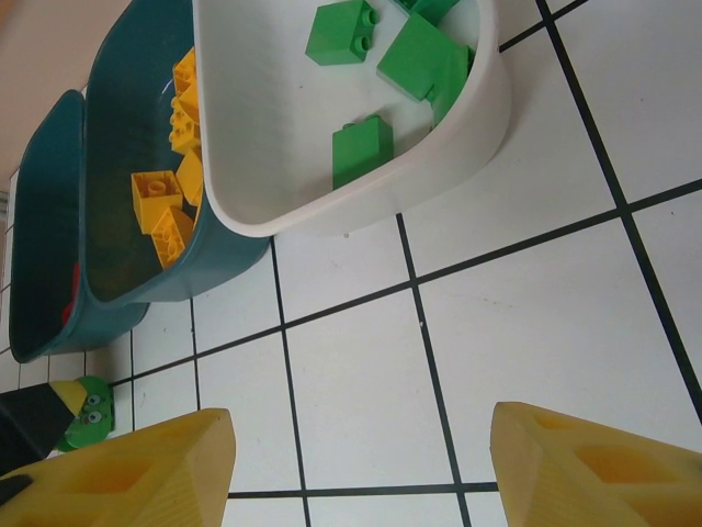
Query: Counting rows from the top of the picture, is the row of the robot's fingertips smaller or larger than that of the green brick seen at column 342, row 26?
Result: larger
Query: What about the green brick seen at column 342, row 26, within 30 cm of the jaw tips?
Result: yep
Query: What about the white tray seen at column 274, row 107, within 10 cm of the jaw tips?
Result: nope
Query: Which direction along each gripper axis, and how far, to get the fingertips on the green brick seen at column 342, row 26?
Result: left 0.8 cm / up 8.7 cm / forward 22.8 cm
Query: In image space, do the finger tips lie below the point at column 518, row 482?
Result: nope
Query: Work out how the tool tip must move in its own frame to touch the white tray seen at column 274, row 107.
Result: left 5.4 cm / up 3.9 cm / forward 24.2 cm
